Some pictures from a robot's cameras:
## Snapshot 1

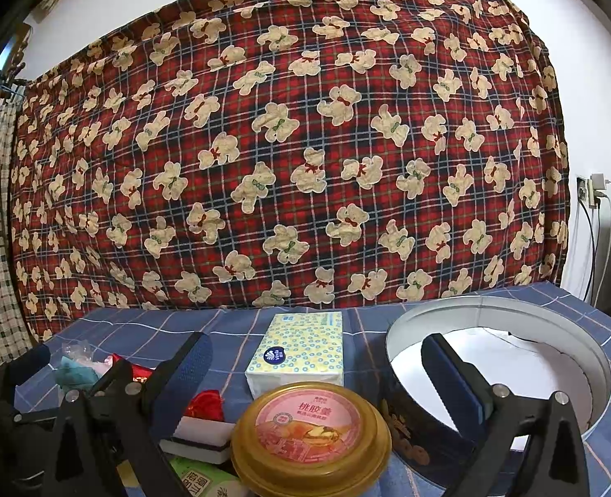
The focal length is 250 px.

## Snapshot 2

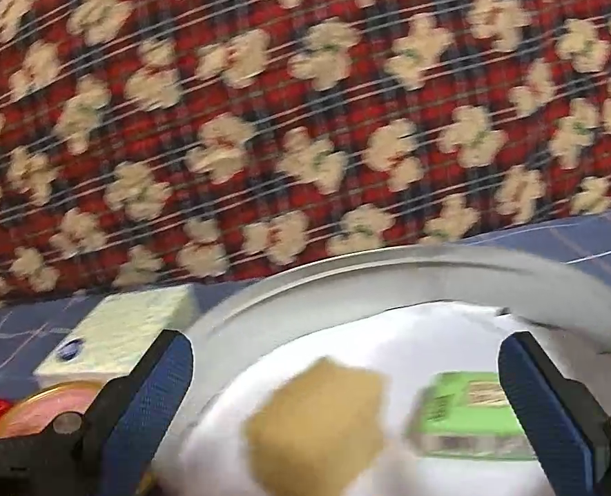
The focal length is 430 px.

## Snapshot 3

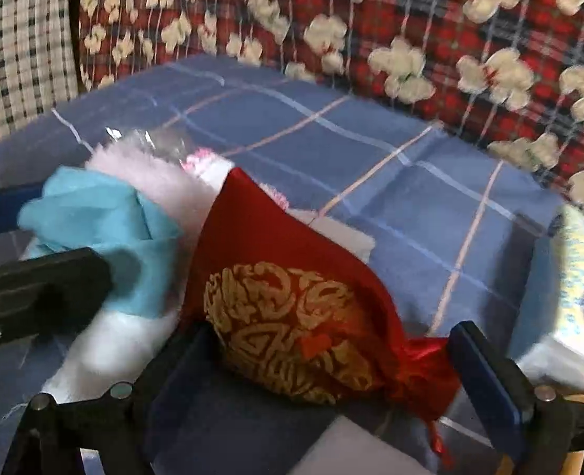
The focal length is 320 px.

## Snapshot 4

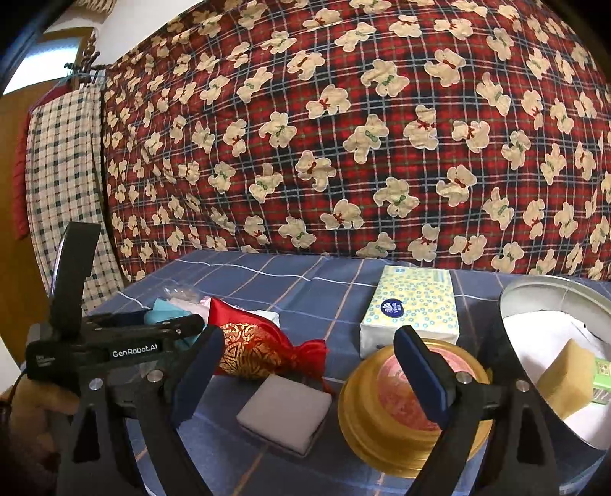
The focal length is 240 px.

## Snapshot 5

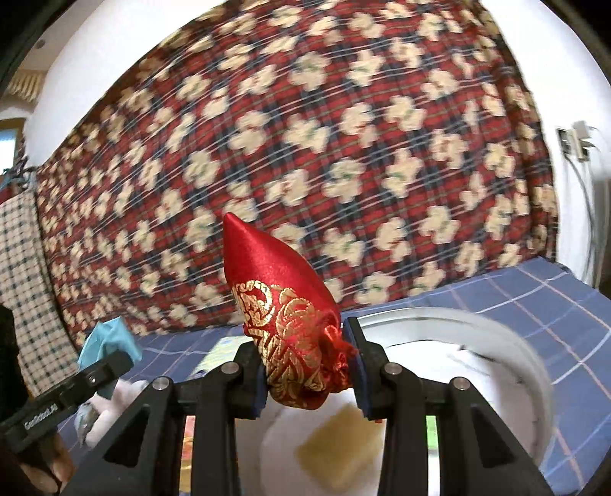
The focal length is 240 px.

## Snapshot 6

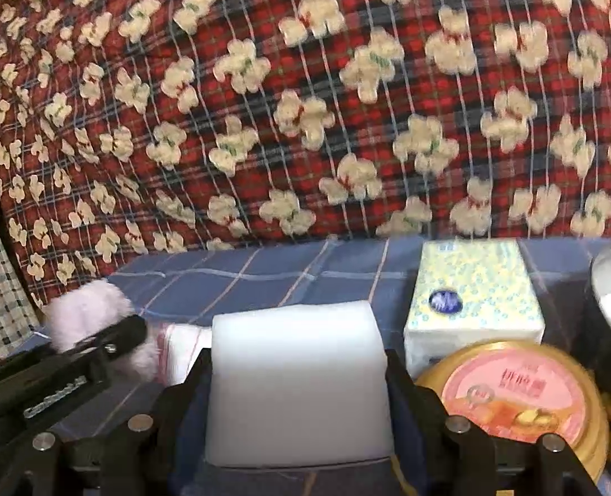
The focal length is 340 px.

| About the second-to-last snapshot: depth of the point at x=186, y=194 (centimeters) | 39 |
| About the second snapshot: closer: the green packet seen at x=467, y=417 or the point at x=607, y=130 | green packet seen at x=467, y=417 |
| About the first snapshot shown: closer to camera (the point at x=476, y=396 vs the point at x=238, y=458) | point at x=476, y=396 |
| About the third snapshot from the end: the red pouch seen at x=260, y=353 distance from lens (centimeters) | 19 |
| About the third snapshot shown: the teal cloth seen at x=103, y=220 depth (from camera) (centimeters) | 10 |
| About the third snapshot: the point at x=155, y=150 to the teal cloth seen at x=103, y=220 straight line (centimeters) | 5 |
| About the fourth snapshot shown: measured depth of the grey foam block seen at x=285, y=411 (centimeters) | 15 |
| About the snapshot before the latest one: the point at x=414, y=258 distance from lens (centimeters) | 40 |
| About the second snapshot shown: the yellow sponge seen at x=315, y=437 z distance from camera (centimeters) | 16 |
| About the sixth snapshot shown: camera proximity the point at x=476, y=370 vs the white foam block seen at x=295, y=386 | white foam block seen at x=295, y=386 |
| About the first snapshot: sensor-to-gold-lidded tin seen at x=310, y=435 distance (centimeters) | 13 |
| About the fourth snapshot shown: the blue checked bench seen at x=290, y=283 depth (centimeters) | 38 |
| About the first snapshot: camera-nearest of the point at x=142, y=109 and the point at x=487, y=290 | point at x=142, y=109 |
